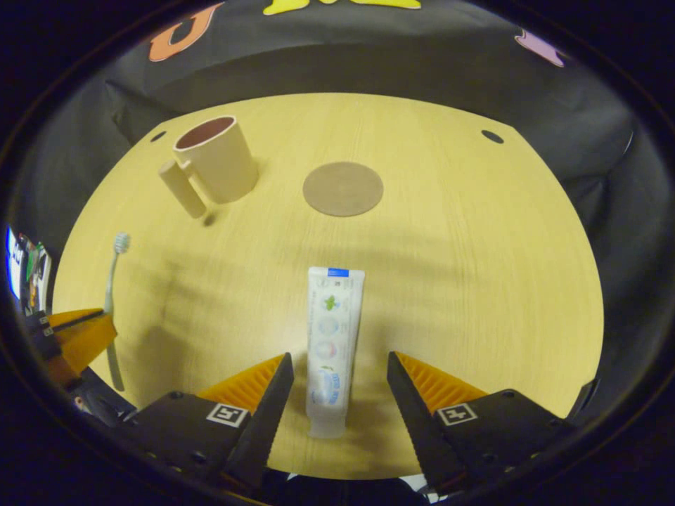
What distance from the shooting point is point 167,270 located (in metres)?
0.210

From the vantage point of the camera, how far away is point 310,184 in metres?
0.262

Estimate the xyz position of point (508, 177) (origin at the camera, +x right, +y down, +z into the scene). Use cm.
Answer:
(28.8, -14.9, 28.1)

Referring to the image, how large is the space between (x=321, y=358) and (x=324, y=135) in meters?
0.353

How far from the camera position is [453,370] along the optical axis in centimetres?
15.6

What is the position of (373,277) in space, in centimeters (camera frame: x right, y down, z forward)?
(3.2, 2.5, 20.4)

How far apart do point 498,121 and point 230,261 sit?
0.731 metres

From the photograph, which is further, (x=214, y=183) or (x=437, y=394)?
(x=214, y=183)

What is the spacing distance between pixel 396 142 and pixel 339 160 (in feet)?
0.365

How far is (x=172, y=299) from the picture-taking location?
0.634 feet

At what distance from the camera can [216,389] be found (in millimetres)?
84

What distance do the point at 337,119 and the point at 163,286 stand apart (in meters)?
0.412

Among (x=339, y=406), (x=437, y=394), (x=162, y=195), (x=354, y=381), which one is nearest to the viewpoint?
(x=437, y=394)

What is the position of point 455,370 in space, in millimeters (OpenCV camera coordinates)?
(105, 118, 156)

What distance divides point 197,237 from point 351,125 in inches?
12.66

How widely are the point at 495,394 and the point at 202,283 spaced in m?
0.255

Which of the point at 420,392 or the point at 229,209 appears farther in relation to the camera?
the point at 229,209

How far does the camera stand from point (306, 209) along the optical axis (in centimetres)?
24.4

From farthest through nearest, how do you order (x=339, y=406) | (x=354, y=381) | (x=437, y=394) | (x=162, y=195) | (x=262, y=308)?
(x=162, y=195) → (x=262, y=308) → (x=354, y=381) → (x=339, y=406) → (x=437, y=394)

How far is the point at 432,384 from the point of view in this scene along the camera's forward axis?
0.093m

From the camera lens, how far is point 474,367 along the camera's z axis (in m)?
0.155

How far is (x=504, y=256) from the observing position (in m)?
0.210

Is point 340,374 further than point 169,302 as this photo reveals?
No
